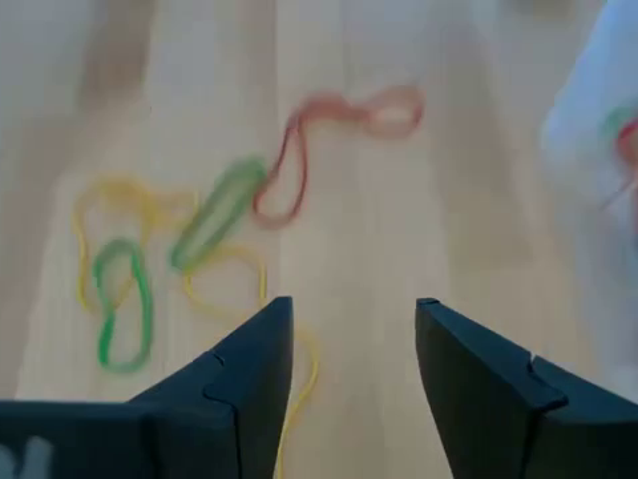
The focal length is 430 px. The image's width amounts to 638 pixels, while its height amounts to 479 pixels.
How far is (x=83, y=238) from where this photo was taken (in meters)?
0.25

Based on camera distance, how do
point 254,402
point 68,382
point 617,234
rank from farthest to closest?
point 617,234 → point 68,382 → point 254,402

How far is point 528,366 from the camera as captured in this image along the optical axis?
7.1 centimetres

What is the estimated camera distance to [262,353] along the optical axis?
0.242ft

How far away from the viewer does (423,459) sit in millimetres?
201

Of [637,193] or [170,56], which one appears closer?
[637,193]

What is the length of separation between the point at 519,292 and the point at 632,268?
63 millimetres

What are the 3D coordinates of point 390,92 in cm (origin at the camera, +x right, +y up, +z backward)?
(4.6, 9.6, -28.6)

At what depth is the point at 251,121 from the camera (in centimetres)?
27.8

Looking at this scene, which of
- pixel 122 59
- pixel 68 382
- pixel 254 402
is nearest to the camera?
pixel 254 402

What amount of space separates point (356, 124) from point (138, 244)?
0.15m

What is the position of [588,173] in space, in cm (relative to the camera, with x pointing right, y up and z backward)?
(15.9, 3.9, -25.9)

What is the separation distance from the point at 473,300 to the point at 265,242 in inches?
4.64

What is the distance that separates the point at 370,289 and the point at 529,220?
10.1 cm

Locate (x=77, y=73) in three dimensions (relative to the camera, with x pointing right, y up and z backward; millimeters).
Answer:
(-171, 117, -297)

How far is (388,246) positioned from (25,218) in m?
0.22

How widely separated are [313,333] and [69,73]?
25.1 cm

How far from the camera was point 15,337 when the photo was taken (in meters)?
0.23

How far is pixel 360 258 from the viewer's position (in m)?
0.24

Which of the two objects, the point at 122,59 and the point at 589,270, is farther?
the point at 122,59

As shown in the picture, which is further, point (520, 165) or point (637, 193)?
point (520, 165)

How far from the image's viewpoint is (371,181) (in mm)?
260

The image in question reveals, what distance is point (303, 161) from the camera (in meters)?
0.27
